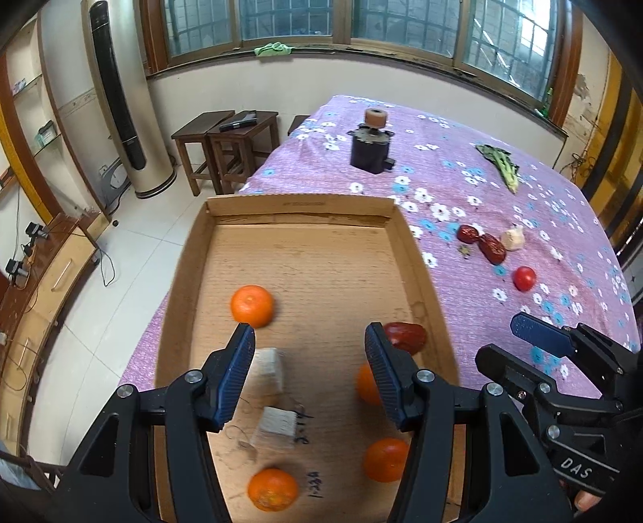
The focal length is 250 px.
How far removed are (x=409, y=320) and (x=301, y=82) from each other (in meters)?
1.37

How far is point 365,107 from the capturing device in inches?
21.08

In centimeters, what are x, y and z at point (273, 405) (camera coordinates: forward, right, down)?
(15.7, -2.6, 10.1)

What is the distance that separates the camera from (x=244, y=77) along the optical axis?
3.664 ft

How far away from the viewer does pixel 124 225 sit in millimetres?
1376

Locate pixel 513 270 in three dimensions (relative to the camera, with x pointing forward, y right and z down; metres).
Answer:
(0.240, 0.263, 0.008)

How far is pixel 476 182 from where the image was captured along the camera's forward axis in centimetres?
35.1

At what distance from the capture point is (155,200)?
151.5 cm

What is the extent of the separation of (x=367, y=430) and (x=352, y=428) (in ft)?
0.04

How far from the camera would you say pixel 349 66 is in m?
0.96

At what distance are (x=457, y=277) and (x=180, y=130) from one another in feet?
5.03

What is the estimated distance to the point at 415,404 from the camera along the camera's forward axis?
0.07 meters

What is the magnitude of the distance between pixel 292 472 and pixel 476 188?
0.46 meters

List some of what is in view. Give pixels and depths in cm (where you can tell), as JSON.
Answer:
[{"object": "brown knob", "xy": [375, 119], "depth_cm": 29.6}, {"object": "tower fan", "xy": [125, 109], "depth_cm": 98.4}, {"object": "green vegetable", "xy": [502, 167], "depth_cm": 37.1}, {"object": "cardboard box", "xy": [306, 207], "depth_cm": 25.1}, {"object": "large red date", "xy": [406, 337], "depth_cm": 17.0}, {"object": "red tomato", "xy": [525, 279]}]

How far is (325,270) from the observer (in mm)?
232

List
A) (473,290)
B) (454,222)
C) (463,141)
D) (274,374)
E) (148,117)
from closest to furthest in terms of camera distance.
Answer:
(274,374), (473,290), (454,222), (463,141), (148,117)

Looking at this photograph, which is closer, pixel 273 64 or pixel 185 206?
pixel 273 64

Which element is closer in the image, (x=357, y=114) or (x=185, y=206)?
(x=357, y=114)
